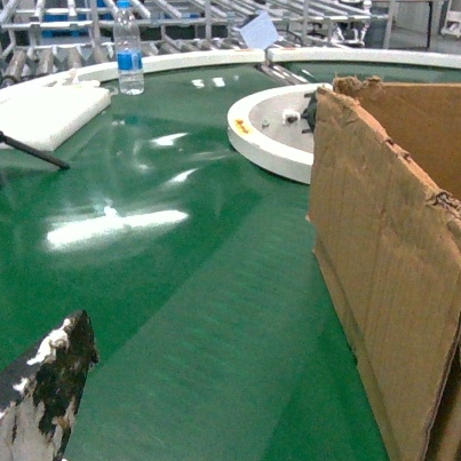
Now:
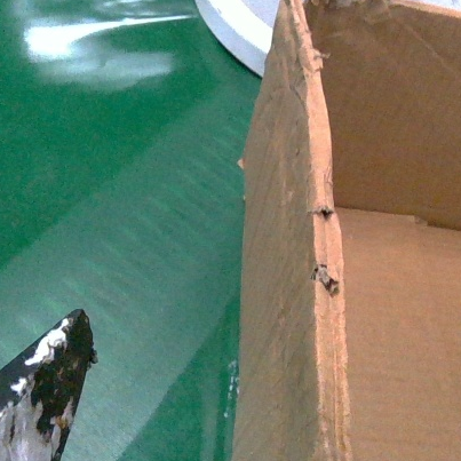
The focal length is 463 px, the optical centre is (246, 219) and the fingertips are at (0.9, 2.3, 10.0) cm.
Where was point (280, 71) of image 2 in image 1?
[331, 126]
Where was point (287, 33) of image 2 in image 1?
[330, 104]
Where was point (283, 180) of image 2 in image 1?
[354, 169]
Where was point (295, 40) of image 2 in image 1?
[337, 102]
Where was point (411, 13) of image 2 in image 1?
[396, 89]
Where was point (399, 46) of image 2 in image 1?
[395, 111]
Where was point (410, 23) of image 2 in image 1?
[397, 95]
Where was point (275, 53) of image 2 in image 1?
[323, 122]
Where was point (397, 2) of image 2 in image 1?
[386, 84]
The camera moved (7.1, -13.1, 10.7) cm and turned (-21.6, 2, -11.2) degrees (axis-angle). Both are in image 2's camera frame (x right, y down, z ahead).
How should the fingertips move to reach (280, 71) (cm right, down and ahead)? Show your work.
In image 1: (331, 126)
Lens distortion: small
Without the rotation = (331, 126) rotated by (21.6, -2, 11.2) degrees = (364, -57)
Shift in y = -57 - 71 = -128 px
Pixels from centre = -57 - 219 = -276 px
Depth = (focal length × move down - pixels from centre × move ahead) / shift = (463 × (-13.1) - (-276) × 10.7) / (-128) = (-6065.3 - (-2953.2)) / (-128) = -3112.1 / (-128) = 24.3 cm
Right of the camera = (x - centre x) × depth / focal length = (280 - 246) × 24.3 / 463 = 1.8 cm
Down from the camera = (y - centre y) × depth / focal length = (71 - 219) × 24.3 / 463 = -7.8 cm
From the fingertips = (right, down, depth) - fingertips = (1.8, -7.8, 24.3) - (0.9, 2.3, 10.0) = (0.9, -10.1, 14.3) cm
Between the fingers? no
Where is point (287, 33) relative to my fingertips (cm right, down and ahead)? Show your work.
In image 1: (330, 104)
Lens distortion: small
Without the rotation = (330, 104) rotated by (21.6, -2, 11.2) degrees = (370, -86)
Shift in y = -86 - 33 = -119 px
Pixels from centre = -86 - 219 = -305 px
Depth = (focal length × move down - pixels from centre × move ahead) / shift = (463 × (-13.1) - (-305) × 10.7) / (-119) = (-6065.3 - (-3263.5)) / (-119) = -2801.8 / (-119) = 23.5 cm
Right of the camera = (x - centre x) × depth / focal length = (287 - 246) × 23.5 / 463 = 2.1 cm
Down from the camera = (y - centre y) × depth / focal length = (33 - 219) × 23.5 / 463 = -9.4 cm
From the fingertips = (right, down, depth) - fingertips = (2.1, -9.4, 23.5) - (0.9, 2.3, 10.0) = (1.2, -11.7, 13.5) cm
Between the fingers? no
